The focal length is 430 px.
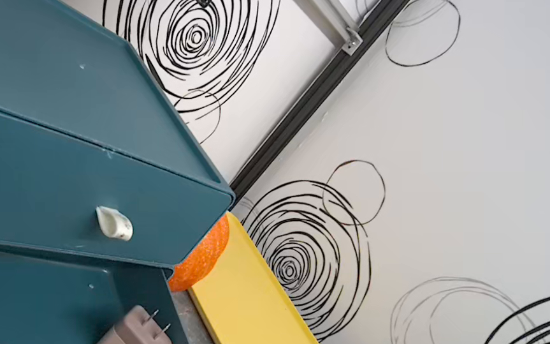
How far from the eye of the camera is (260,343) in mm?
627

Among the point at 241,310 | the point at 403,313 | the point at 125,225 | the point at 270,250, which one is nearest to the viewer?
the point at 125,225

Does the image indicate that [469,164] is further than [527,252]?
Yes

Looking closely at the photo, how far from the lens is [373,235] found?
840 millimetres

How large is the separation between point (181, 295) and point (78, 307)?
10.90 inches

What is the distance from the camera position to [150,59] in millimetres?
689

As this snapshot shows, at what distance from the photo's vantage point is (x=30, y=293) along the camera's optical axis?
27.9 centimetres

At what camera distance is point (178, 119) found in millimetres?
346

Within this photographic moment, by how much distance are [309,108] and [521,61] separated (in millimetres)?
336

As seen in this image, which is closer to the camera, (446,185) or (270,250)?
(446,185)

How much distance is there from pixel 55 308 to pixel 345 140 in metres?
0.70

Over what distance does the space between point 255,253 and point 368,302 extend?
0.22m

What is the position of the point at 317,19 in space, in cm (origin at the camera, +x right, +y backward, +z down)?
(6.1, -85.9, -24.6)

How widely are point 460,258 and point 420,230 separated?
72 millimetres

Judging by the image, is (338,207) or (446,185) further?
(338,207)

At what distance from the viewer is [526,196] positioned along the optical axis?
745mm

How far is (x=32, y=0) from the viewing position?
0.998ft

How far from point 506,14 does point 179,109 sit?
0.54 m

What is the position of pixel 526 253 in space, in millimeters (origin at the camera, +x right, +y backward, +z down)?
(357, -724, 121)

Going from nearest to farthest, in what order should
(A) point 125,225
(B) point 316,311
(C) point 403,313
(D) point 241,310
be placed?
(A) point 125,225
(D) point 241,310
(C) point 403,313
(B) point 316,311

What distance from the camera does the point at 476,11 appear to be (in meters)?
0.85

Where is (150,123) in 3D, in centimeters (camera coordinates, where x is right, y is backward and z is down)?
(-9.1, -30.7, -3.2)

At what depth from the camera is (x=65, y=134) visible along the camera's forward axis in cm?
19.6
